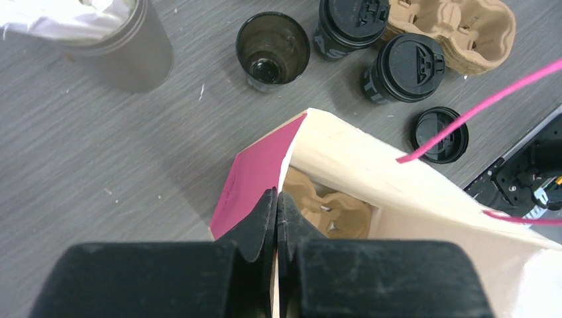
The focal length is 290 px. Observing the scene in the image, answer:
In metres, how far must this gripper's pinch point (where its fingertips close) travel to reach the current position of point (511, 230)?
0.173

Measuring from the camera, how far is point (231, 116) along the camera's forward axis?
1.376ft

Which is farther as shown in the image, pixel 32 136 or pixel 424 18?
pixel 424 18

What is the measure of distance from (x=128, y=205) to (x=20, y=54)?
0.794 ft

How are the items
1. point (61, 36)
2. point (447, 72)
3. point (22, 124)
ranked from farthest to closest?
1. point (447, 72)
2. point (22, 124)
3. point (61, 36)

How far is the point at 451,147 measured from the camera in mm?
469

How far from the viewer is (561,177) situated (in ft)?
1.685

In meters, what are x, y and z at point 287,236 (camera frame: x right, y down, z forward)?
(0.002, 0.022, 0.084)

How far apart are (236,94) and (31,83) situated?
0.270m

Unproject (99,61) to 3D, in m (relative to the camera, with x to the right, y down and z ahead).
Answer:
(-0.179, -0.099, 0.281)

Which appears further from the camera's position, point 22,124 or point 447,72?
point 447,72

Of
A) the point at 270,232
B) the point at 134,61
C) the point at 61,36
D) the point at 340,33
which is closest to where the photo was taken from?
the point at 270,232

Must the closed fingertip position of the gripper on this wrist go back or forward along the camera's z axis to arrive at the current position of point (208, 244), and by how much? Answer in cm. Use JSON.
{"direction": "back", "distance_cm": 11.6}

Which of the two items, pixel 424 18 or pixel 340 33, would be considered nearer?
pixel 340 33

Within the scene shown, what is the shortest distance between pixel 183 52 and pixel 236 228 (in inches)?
15.23

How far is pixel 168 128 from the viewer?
0.404 metres

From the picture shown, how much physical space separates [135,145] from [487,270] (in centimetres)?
41.5

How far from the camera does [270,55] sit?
41.6 cm

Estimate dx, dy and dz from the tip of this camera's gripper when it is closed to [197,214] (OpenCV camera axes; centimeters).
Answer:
(-11.6, 5.8, 25.8)

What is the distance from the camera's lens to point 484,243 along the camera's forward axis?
0.726ft

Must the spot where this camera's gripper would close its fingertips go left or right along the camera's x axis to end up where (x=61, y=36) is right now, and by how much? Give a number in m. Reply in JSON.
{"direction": "left", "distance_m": 0.164}

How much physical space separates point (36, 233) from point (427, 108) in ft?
1.980

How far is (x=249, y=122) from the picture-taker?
0.424 metres

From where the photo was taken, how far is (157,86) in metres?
0.398

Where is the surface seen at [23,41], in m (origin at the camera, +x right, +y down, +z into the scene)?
(-0.340, -0.158, 0.375)

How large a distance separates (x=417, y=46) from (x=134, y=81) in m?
0.360

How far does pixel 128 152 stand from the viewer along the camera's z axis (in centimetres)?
39.3
